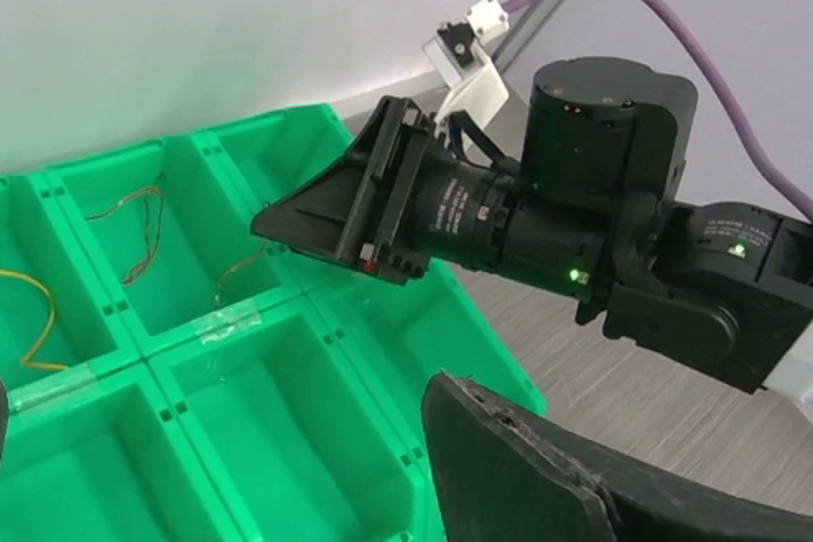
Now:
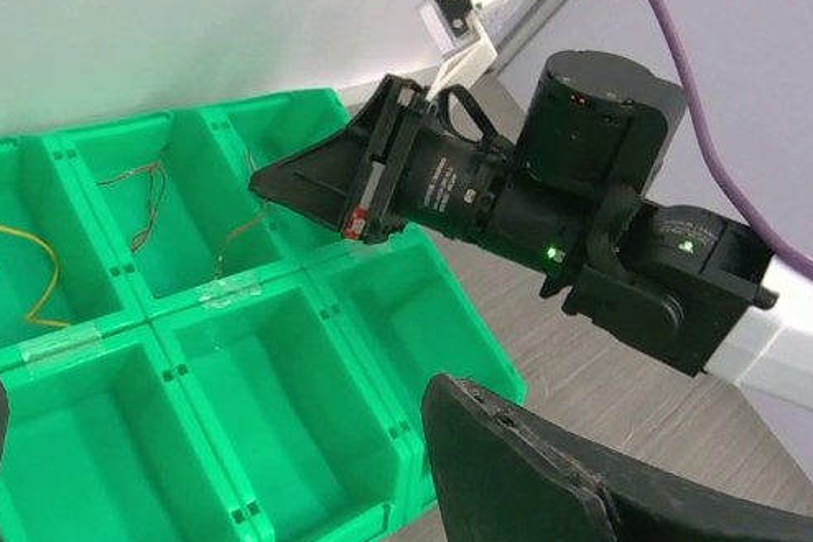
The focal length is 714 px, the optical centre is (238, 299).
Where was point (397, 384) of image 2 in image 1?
[407, 407]
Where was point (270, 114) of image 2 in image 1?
[265, 133]
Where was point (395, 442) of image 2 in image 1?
[408, 469]
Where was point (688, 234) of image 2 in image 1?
moved
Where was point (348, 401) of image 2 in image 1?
[357, 428]
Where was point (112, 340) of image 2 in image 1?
[108, 381]
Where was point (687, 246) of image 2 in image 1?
moved
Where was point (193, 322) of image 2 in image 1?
[191, 357]
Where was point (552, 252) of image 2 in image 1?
moved
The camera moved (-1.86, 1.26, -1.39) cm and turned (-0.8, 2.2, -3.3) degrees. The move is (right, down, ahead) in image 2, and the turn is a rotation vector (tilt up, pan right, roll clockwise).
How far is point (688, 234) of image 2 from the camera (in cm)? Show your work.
Match in image 1: it moved, so can't triangulate
Depth by eye ≈ 36.5 cm
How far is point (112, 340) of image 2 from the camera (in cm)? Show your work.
Match in image 1: (108, 381)
Lens distortion: small
Without the rotation = (108, 381) rotated by (0.8, -2.2, 3.3) degrees = (75, 363)
Parallax in x = 75 - 112 = -37 px
Pixels from centre = 75 - 238 = -163 px
Depth = (focal length * move right - pixels from centre * move ahead) / parallax = (714 * (-1.86) - (-163) * (-1.39)) / (-37) = (-1328.04 - 226.57) / (-37) = -1554.61 / (-37) = 42.0 cm
